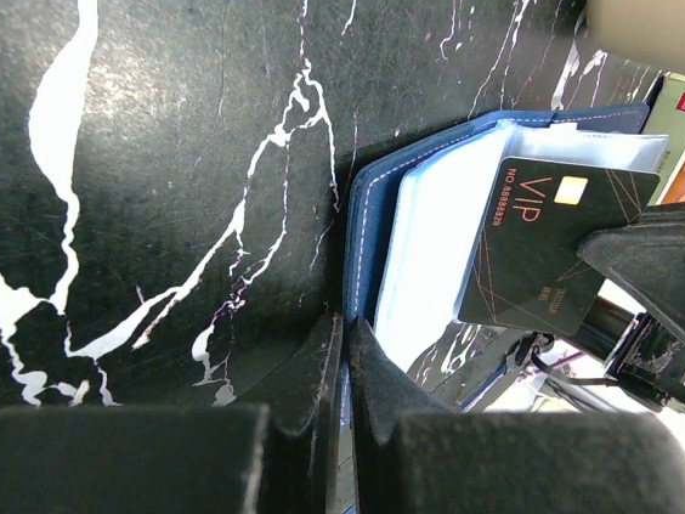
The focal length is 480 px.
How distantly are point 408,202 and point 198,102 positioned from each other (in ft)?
0.202

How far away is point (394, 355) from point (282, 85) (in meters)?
0.109

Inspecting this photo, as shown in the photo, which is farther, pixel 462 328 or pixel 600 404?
pixel 600 404

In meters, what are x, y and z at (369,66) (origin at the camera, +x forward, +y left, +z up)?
(0.107, -0.006, 0.043)

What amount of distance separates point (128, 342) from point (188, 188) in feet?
0.109

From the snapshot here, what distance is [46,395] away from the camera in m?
0.086

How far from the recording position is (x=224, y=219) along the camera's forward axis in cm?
9.7

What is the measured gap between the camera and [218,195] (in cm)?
9.3

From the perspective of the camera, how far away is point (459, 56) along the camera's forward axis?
13.2 cm

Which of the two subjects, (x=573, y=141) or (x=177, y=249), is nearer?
(x=177, y=249)

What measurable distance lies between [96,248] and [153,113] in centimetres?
2.4

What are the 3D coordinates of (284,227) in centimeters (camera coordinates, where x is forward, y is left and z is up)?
(11.3, 1.4, 0.7)

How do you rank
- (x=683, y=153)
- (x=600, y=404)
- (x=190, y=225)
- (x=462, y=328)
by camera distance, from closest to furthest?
(x=190, y=225)
(x=462, y=328)
(x=683, y=153)
(x=600, y=404)

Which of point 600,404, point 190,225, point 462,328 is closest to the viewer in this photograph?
point 190,225

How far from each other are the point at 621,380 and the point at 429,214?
1.396 feet

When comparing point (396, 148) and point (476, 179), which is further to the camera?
point (476, 179)

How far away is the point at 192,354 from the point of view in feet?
0.361

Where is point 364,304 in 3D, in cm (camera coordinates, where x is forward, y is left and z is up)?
(14.1, -0.7, -1.4)

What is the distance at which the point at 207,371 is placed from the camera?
117mm

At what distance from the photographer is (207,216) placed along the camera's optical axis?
9.4 cm

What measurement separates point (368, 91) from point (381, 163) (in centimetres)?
1.8

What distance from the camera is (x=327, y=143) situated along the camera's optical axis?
10.9 cm

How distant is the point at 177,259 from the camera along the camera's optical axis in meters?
0.094
